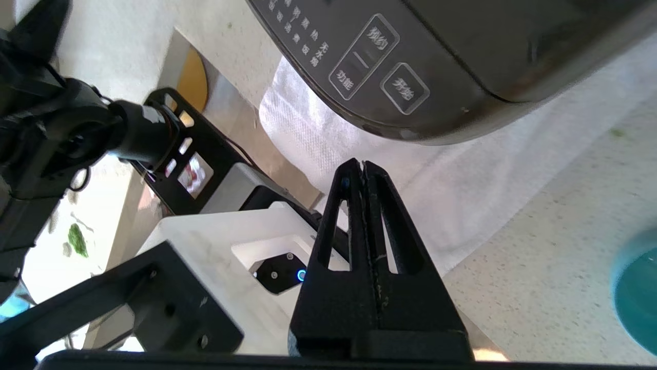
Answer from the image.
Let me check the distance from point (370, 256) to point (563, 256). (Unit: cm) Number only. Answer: 31.7
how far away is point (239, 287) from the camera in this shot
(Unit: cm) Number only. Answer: 24.1
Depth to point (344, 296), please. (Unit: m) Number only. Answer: 0.075
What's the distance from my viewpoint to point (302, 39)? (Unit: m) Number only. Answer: 0.210
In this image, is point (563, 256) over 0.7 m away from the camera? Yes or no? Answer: no
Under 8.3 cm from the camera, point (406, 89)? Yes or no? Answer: no
